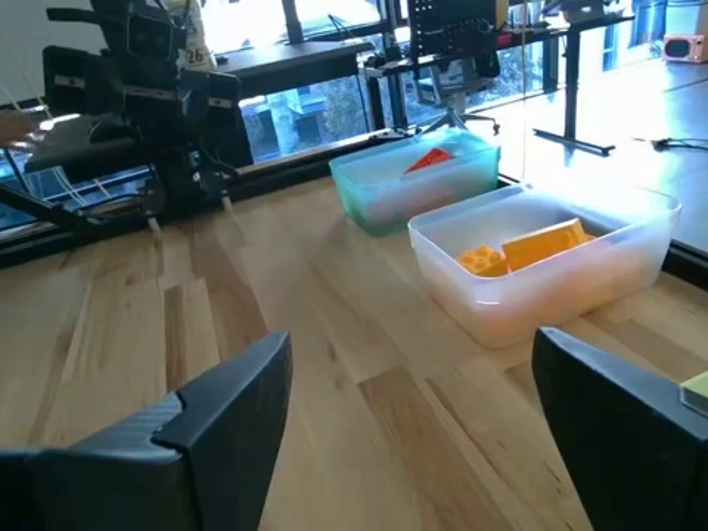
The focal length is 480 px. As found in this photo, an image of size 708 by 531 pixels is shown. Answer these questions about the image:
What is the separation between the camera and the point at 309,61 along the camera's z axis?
1.343 meters

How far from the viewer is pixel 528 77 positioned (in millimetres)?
3411

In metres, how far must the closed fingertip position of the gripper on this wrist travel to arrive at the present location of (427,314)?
0.297

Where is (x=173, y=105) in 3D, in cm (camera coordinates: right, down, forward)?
(-19.7, -17.5, 53.0)

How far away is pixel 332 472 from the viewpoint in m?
0.283

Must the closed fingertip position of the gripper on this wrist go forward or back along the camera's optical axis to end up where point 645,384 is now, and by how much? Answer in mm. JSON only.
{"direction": "back", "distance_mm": 34}

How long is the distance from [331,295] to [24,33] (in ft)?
6.928

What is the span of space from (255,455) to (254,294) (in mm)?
405

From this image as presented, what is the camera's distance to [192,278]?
539 millimetres

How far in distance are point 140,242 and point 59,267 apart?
0.102 m

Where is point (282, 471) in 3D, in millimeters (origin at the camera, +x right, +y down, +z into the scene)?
(-43, 125, 291)

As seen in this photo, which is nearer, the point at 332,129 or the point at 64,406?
the point at 64,406

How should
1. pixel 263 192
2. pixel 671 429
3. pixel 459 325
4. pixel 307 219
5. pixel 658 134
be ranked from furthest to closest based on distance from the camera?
pixel 658 134
pixel 263 192
pixel 307 219
pixel 459 325
pixel 671 429

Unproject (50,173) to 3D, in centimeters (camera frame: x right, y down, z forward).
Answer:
(-62.3, -18.9, 100.2)

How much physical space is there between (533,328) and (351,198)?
0.904 feet

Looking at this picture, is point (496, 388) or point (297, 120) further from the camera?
point (297, 120)

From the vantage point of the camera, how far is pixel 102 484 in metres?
0.045

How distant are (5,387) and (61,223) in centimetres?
31.3

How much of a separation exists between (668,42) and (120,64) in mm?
4626

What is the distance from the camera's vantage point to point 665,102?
10.912 feet

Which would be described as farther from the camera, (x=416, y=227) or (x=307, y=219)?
(x=307, y=219)

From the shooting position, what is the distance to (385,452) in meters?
0.289

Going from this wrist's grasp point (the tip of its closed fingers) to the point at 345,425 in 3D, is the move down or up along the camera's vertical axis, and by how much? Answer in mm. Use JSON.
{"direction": "down", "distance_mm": 86}

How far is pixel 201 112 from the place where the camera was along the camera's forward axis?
1.790ft

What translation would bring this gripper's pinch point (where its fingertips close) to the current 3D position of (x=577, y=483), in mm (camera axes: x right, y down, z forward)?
(26, 21, -22)

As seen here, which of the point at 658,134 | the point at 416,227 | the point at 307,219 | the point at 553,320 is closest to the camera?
the point at 553,320

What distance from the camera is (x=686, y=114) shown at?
3.078m
